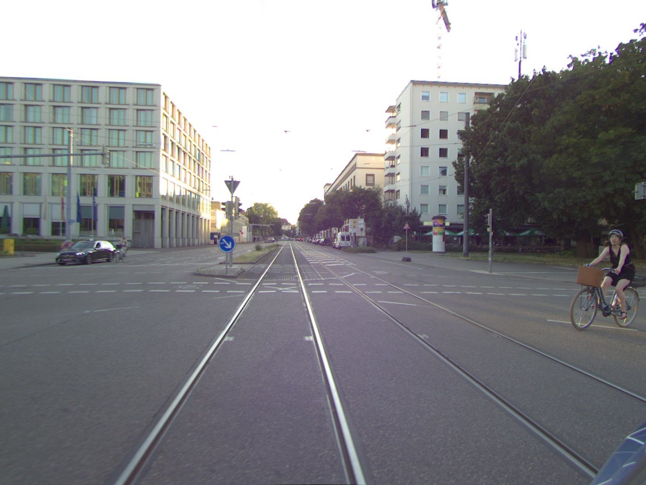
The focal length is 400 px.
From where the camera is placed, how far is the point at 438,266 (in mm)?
25691

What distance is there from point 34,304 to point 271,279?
7114 millimetres

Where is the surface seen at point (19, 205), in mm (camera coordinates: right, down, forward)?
(-42452, -4901, 55428)

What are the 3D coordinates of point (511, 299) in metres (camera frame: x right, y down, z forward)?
(4.84, 1.41, 10.36)

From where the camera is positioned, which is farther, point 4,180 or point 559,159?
point 4,180

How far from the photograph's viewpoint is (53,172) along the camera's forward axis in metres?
55.8

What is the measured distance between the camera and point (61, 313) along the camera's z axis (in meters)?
7.42

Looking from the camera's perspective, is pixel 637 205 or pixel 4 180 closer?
pixel 637 205

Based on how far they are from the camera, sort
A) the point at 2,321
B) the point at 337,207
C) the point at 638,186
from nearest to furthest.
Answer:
1. the point at 2,321
2. the point at 638,186
3. the point at 337,207

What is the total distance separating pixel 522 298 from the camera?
10.5 meters

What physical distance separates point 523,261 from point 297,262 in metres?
16.1

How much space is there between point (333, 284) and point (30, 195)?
59.9 m

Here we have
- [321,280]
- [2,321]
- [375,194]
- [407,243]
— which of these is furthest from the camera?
[375,194]

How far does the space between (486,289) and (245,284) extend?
7411 mm

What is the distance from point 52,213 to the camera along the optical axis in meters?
55.8

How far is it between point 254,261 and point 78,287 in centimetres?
1157

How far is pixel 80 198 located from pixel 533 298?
60868 millimetres

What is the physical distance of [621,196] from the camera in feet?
77.0

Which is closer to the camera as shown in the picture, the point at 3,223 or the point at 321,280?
the point at 321,280

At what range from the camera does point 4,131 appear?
55.2 m

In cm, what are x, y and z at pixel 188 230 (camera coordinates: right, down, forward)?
(-2557, -219, 7571)

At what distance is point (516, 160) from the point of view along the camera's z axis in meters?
26.0

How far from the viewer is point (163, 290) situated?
10540 mm
